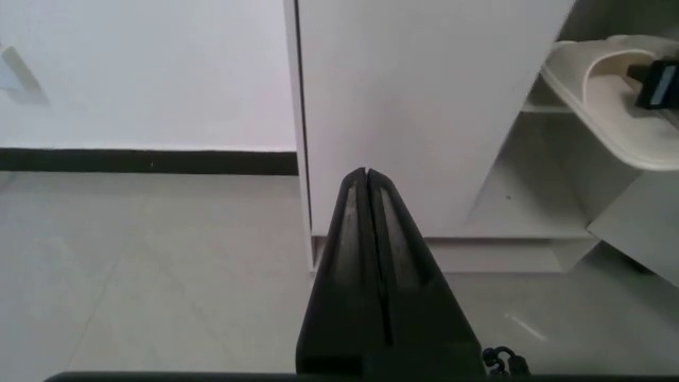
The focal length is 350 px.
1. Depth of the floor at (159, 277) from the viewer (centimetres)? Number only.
58.8
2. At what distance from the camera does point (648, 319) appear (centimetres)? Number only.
56.6
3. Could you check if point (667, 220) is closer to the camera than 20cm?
No.
